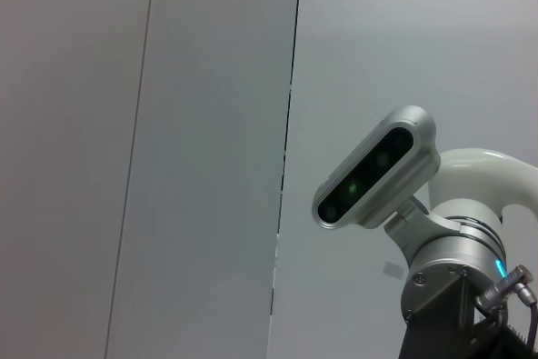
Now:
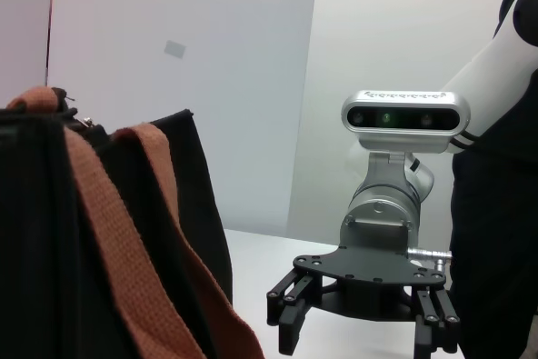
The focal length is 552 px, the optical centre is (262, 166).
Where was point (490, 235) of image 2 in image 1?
out of view
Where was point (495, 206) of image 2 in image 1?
out of view
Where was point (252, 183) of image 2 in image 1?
out of view
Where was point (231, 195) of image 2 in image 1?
out of view
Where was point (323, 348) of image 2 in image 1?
out of view
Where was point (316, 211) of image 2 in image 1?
out of view
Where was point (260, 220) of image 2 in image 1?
out of view
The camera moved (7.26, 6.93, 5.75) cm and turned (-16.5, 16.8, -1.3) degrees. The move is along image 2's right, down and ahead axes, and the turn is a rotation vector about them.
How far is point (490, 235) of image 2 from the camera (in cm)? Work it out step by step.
Match in image 1: out of view, so can't triangulate
Depth ≈ 94.5 cm
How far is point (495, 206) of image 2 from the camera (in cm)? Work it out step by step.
Match in image 1: out of view, so can't triangulate
Depth ≈ 94.0 cm
